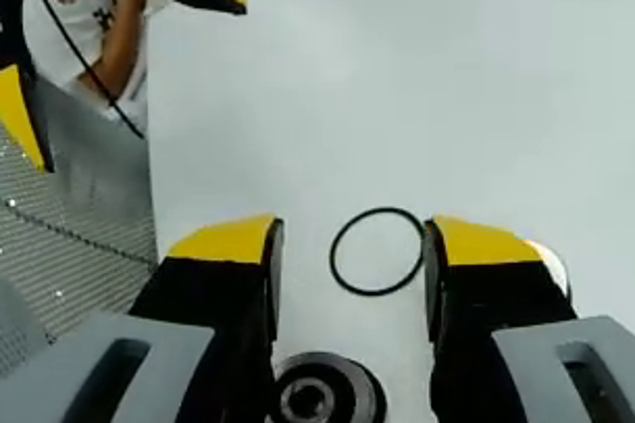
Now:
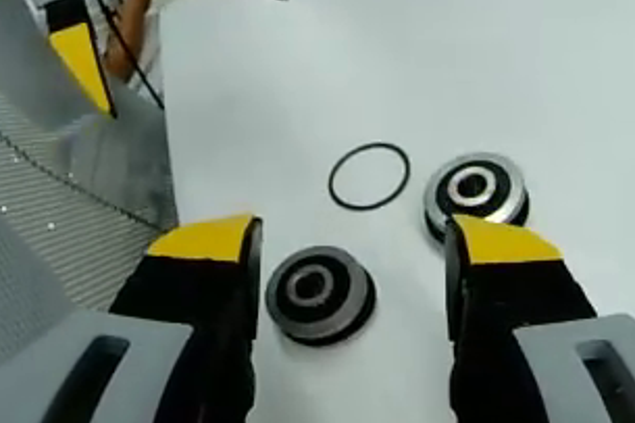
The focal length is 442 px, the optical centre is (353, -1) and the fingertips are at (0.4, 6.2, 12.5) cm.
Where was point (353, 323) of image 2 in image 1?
out of view
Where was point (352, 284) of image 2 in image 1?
[358, 401]
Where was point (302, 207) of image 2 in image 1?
[299, 287]
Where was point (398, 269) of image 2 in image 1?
[404, 363]
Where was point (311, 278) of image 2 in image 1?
[308, 393]
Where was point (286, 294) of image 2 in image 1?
[281, 411]
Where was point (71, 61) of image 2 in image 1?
[1, 110]
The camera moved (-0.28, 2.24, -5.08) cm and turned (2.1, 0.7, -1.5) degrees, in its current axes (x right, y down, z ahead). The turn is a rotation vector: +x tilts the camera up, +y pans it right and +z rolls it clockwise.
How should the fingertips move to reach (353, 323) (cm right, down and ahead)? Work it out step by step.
In image 1: out of view, so can't triangulate
Depth ≈ 13.1 cm
Right of the camera ≈ 0.0 cm
Down from the camera ≈ 11.9 cm
Offset = (right, down, depth) − fingertips = (0.0, 11.9, 13.1) − (0.4, 6.2, 12.5) = (-0.4, 5.7, 0.6) cm
Is that point where the fingertips would close? no
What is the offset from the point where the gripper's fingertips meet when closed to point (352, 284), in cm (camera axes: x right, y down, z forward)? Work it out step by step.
In image 1: (358, 401)
Lens distortion: too large to triangulate
Depth ≈ 14.0 cm
Right of the camera ≈ 0.0 cm
Down from the camera ≈ 10.6 cm
Offset = (right, down, depth) − fingertips = (0.0, 10.6, 14.0) − (0.4, 6.2, 12.5) = (-0.4, 4.4, 1.5) cm
Is that point where the fingertips would close? no
